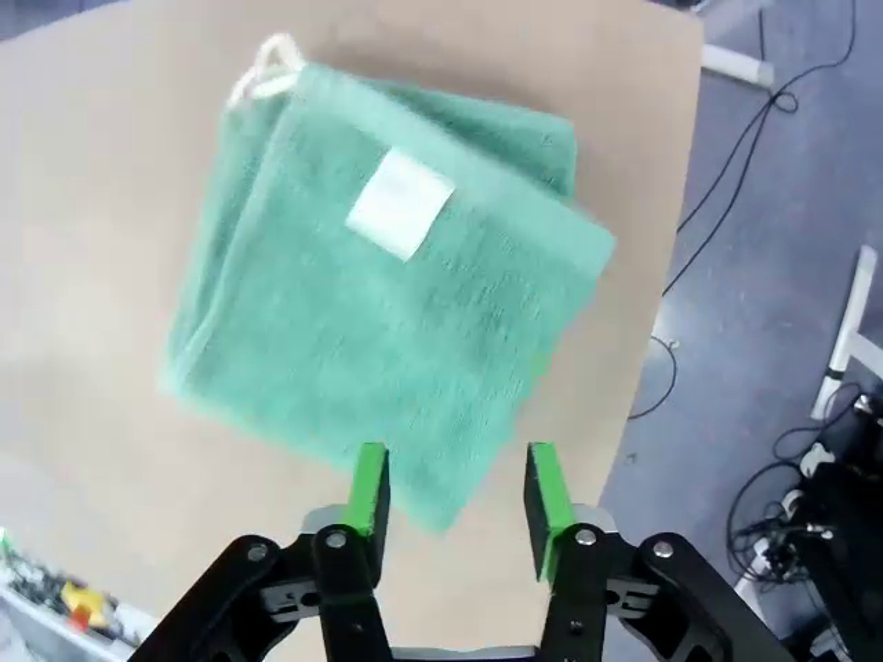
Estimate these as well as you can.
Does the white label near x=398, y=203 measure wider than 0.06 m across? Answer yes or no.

no

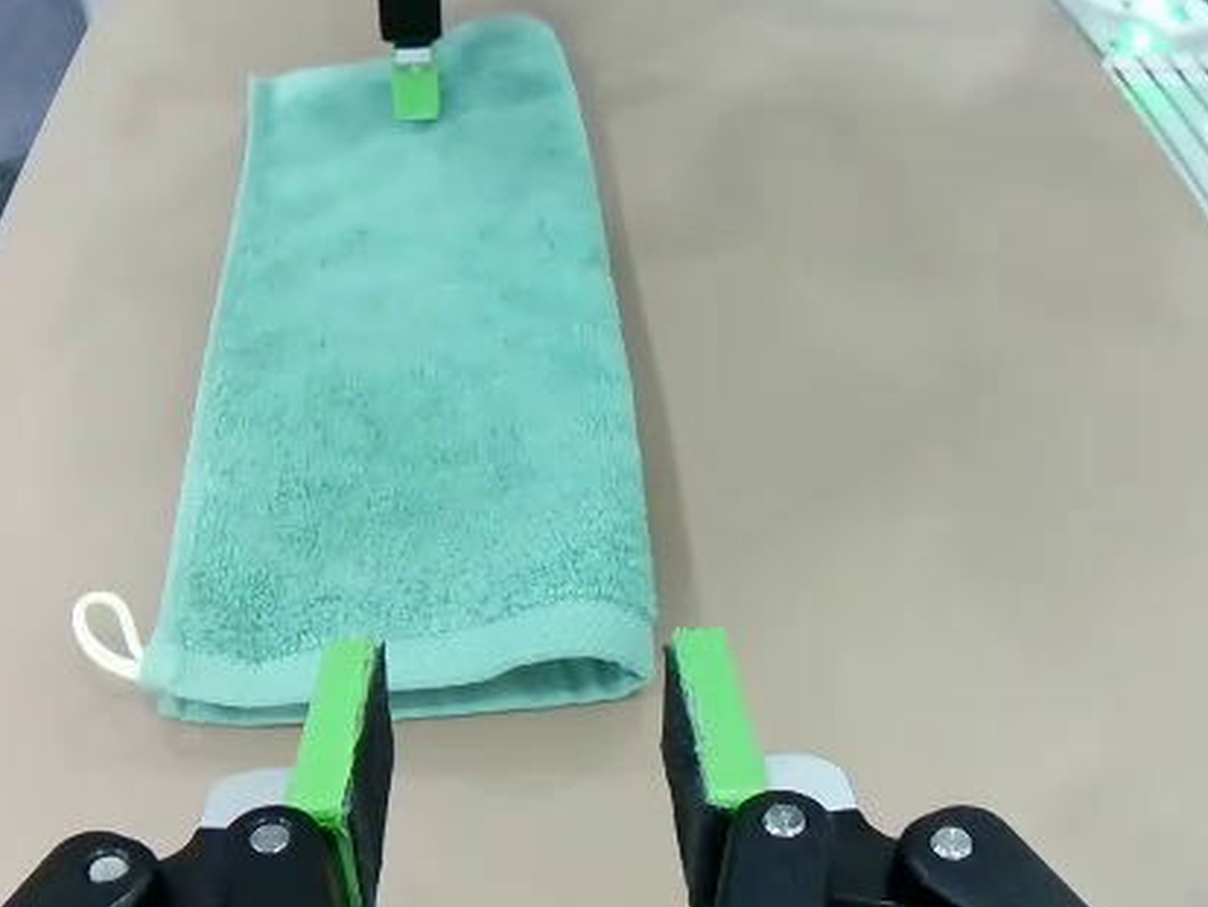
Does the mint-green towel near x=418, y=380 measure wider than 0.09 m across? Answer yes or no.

yes

